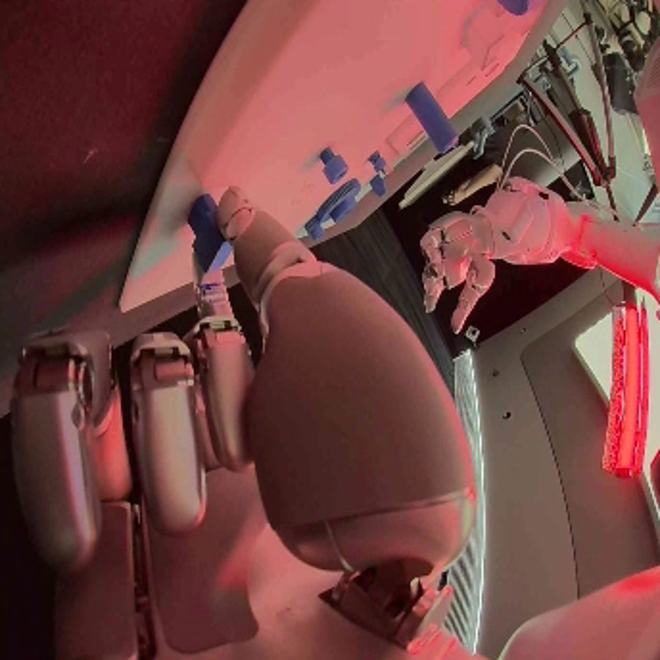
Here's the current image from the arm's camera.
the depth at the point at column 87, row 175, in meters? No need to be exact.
about 0.05m
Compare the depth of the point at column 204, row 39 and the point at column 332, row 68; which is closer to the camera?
the point at column 204, row 39
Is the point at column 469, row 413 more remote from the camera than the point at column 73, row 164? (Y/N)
Y
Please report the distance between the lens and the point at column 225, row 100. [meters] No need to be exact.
about 0.07m
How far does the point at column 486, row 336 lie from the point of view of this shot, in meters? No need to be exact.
about 3.05m
